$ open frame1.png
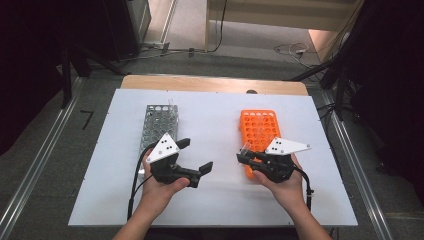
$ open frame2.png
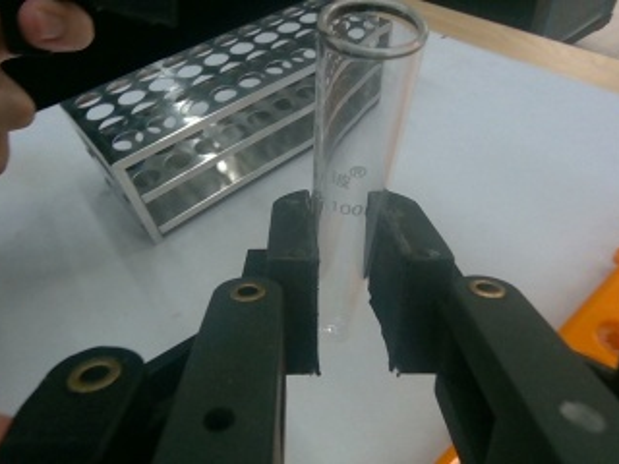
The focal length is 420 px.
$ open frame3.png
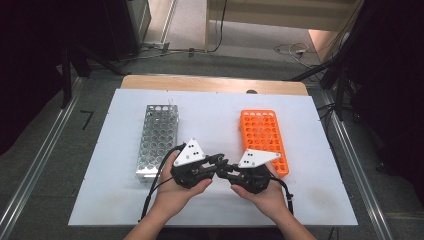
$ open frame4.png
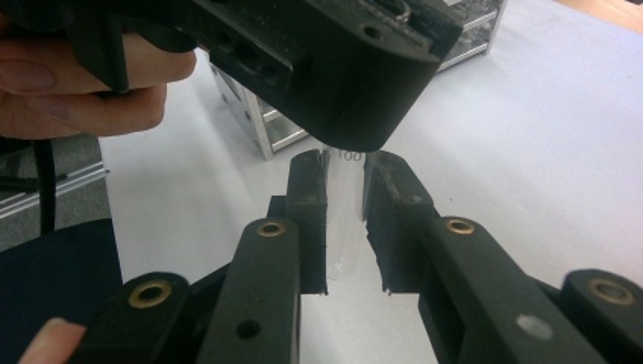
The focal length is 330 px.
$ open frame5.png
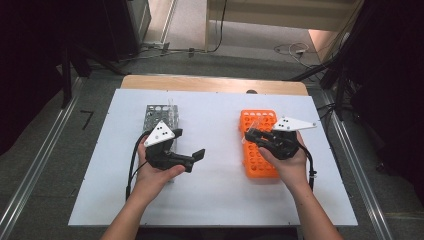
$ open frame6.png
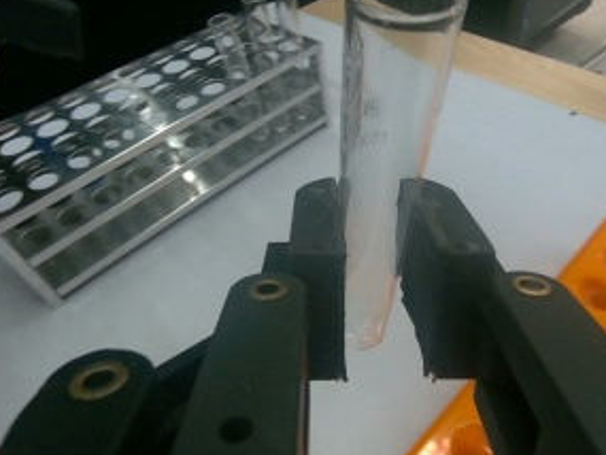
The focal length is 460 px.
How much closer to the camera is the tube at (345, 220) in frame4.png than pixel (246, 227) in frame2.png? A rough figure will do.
8 in
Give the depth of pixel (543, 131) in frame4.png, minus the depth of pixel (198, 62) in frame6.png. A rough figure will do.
-3 in
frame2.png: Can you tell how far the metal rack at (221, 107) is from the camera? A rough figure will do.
About 11 in
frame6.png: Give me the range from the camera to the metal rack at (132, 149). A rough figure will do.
About 11 in
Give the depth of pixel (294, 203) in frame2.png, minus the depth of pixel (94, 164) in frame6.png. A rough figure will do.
-7 in
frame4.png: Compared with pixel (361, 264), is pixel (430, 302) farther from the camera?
No
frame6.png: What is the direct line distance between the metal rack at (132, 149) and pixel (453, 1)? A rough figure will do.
About 10 in
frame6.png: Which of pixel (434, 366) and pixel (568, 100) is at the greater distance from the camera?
Pixel (568, 100)
